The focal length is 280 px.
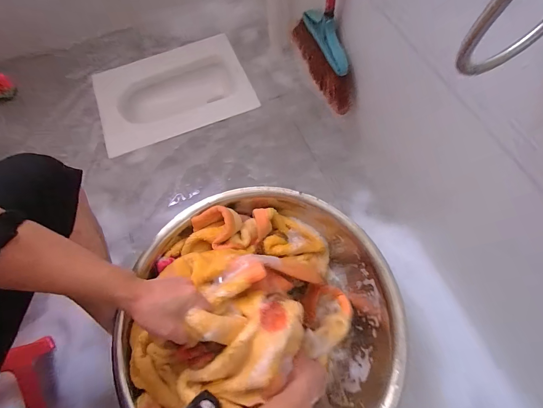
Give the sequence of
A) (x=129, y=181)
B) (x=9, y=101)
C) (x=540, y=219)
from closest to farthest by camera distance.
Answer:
(x=540, y=219), (x=129, y=181), (x=9, y=101)

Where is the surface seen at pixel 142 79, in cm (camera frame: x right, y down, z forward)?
(-50.9, -48.8, 110.8)

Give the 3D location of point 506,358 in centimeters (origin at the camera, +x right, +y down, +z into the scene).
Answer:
(53.0, 34.7, 63.6)

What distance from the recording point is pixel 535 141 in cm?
64.5

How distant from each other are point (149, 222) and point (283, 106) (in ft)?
1.948

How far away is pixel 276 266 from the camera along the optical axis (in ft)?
1.792

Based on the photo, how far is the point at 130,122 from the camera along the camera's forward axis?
3.245 ft

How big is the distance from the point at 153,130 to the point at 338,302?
0.816 meters

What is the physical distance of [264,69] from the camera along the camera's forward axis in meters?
1.069

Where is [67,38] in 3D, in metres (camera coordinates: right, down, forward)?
(-0.778, -0.631, 1.076)

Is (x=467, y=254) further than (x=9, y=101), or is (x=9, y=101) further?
(x=9, y=101)

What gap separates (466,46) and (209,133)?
807 millimetres

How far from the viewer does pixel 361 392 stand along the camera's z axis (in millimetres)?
571

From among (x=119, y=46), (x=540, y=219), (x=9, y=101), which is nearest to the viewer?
(x=540, y=219)

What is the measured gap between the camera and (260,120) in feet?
3.234

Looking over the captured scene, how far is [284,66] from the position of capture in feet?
3.469

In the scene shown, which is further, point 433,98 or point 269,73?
point 269,73

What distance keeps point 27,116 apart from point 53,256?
1.014 m

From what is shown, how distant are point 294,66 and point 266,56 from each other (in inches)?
4.76

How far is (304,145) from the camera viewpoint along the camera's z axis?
2.958 ft

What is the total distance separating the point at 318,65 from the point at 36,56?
3.709 ft

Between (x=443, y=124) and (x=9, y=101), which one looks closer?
(x=443, y=124)

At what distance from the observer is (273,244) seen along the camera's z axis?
2.195 ft
